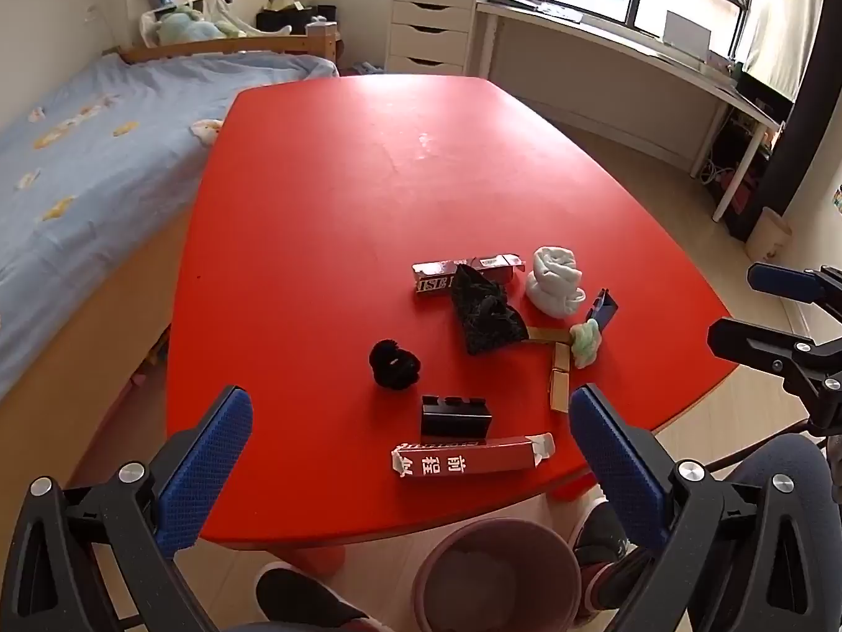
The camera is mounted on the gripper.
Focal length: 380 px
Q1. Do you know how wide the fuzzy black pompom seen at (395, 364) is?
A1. Around 34 mm, I'd say.

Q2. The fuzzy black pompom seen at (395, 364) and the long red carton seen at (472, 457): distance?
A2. Somewhere around 72 mm.

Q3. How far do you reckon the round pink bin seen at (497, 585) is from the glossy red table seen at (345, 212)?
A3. I get 606 mm.

